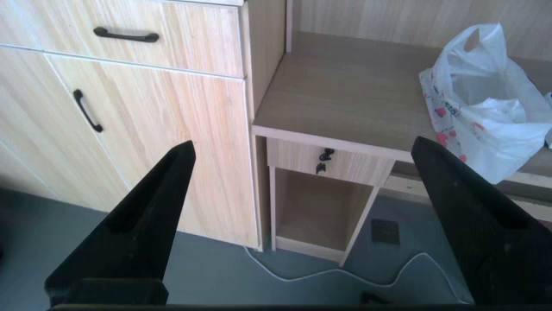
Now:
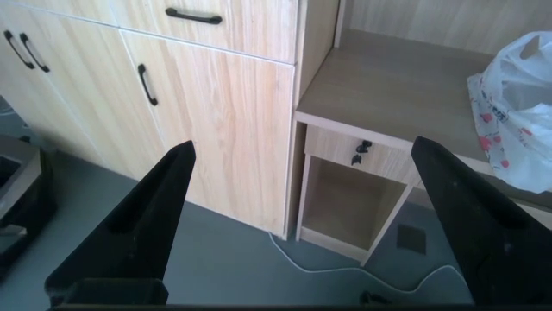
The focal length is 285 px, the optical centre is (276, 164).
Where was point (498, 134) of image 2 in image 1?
[453, 128]
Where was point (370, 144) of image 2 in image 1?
[332, 151]
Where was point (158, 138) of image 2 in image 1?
[111, 166]
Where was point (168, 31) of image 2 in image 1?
[101, 52]
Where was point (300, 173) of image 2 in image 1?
[267, 184]
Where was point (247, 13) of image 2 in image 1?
[186, 28]
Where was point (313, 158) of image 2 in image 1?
[277, 170]
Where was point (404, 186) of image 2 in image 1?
[371, 187]
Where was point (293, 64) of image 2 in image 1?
[243, 78]
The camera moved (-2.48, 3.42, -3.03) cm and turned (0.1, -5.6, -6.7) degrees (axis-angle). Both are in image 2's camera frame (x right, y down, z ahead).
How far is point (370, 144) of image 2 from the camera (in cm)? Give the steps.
Match in image 1: (332, 151)
Lens distortion: small
Without the rotation = (332, 151) rotated by (-0.1, 5.6, 6.7) degrees = (363, 160)
Shift in y = 160 - 144 = 16 px
Pixels from centre = 160 - 164 = -4 px
Depth = (focal length · move down - pixels from centre · move ahead) / shift = (285 · 3.42 - (-4) · (-3.03)) / 16 = (974.7 - 12.12) / 16 = 962.58 / 16 = 60.2 cm
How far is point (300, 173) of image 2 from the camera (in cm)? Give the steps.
Match in image 1: (267, 184)
Lens distortion: small
Without the rotation = (267, 184) rotated by (-0.1, 5.6, 6.7) degrees = (293, 185)
Shift in y = 185 - 173 = 12 px
Pixels from centre = 185 - 164 = 21 px
Depth = (focal length · move down - pixels from centre · move ahead) / shift = (285 · 3.42 - 21 · (-3.03)) / 12 = (974.7 - (-63.63)) / 12 = 1038.33 / 12 = 86.5 cm
